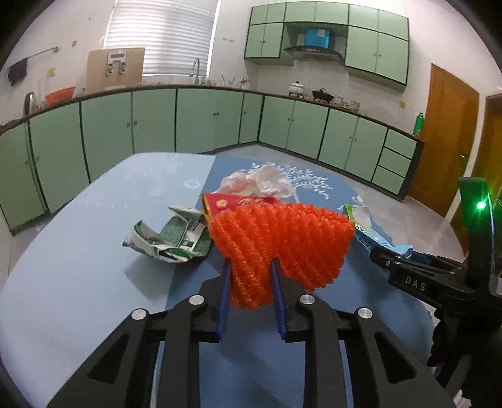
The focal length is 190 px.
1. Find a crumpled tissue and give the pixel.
[260, 183]
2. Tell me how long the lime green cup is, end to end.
Lime green cup not found.
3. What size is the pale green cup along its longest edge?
Not in the image.
